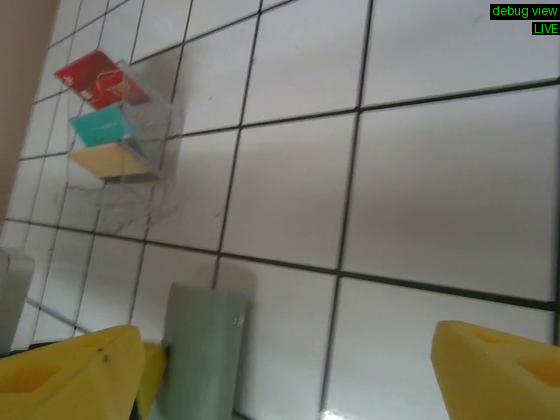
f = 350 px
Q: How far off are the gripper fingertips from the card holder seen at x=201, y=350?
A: 147mm
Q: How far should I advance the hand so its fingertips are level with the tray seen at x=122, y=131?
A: 216mm
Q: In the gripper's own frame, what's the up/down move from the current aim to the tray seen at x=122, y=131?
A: up 6mm
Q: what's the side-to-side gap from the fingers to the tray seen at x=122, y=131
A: left 133mm
